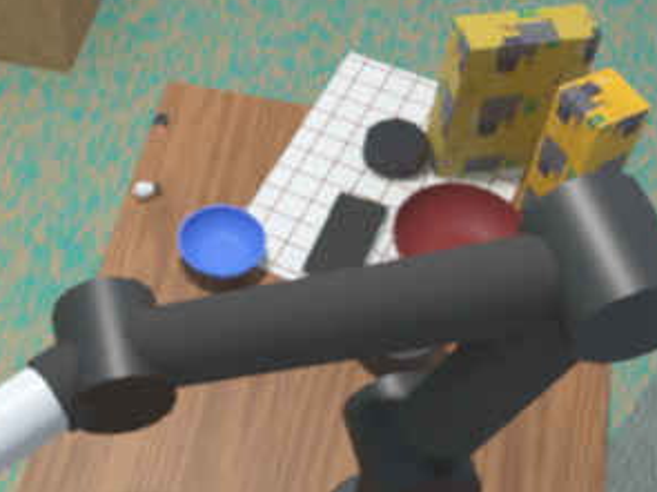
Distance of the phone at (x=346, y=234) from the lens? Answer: The picture puts the phone at (x=346, y=234) at a depth of 5.0 ft.
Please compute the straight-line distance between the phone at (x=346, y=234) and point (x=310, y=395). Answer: From the phone at (x=346, y=234) to point (x=310, y=395) it is 0.8 ft.
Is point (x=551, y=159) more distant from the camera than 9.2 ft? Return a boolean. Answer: False
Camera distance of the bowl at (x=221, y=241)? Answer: The camera depth at the bowl at (x=221, y=241) is 4.9 ft.
